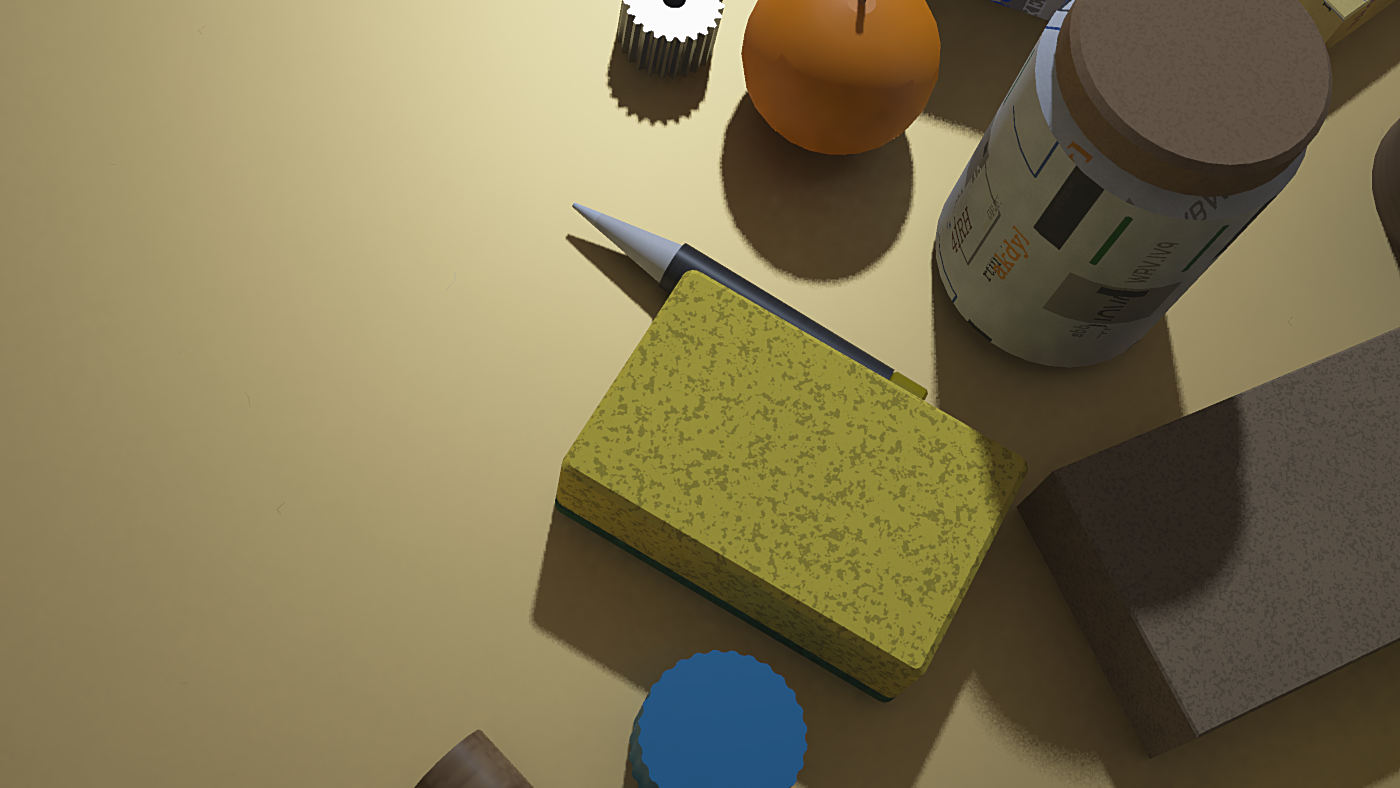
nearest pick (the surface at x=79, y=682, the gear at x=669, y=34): surface at x=79, y=682
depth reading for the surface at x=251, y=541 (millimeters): 467
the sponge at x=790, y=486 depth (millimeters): 458
